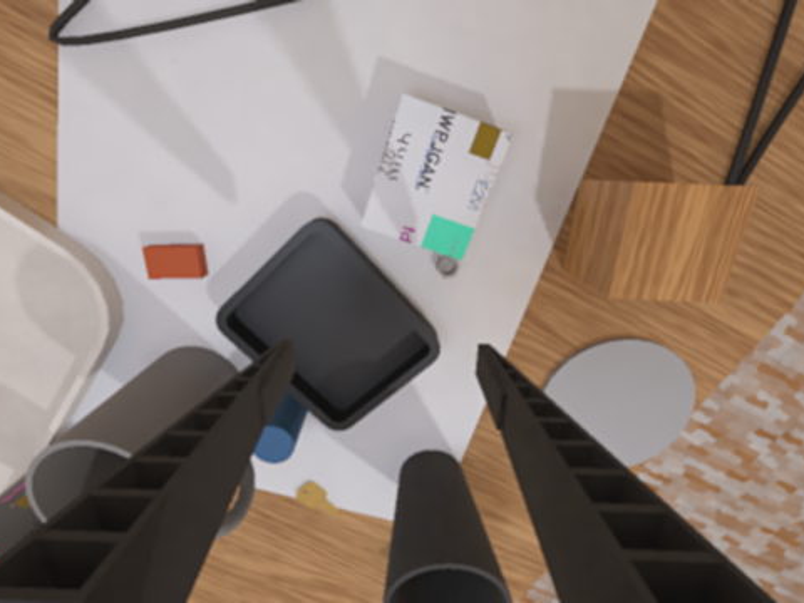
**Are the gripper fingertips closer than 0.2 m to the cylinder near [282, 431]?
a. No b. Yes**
b.

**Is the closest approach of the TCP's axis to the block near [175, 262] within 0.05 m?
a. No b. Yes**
a.

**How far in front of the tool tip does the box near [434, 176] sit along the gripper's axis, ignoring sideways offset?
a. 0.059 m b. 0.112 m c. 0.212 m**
a.

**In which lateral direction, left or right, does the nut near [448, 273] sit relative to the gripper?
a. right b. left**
a.

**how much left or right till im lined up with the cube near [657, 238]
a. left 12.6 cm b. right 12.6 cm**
b.

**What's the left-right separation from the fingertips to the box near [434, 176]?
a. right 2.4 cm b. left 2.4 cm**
a.

